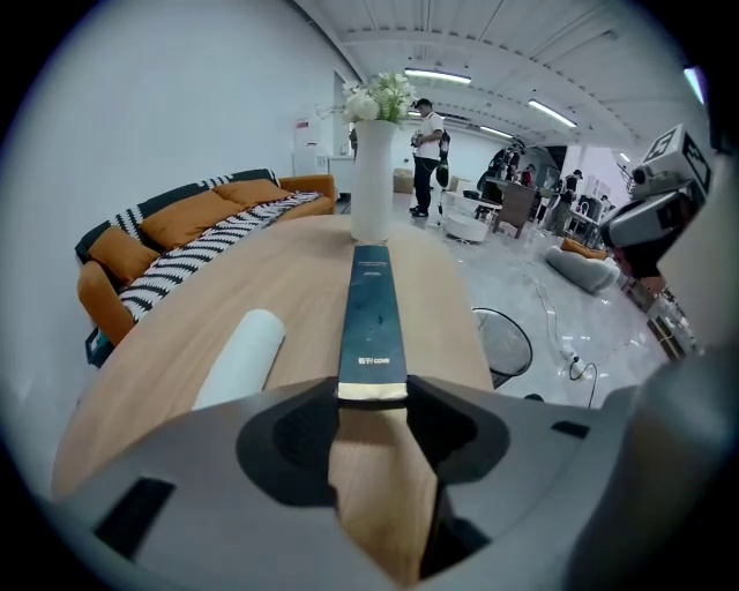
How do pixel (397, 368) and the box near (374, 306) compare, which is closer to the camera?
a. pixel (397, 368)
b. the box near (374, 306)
a

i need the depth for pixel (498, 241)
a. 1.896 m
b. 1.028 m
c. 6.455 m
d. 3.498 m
a

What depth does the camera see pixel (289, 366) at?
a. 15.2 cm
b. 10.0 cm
a

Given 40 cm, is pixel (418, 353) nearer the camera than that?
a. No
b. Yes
b

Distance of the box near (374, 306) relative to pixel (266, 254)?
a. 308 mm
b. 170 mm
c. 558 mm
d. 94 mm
a

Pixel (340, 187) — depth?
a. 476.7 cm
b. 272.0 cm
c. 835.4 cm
b

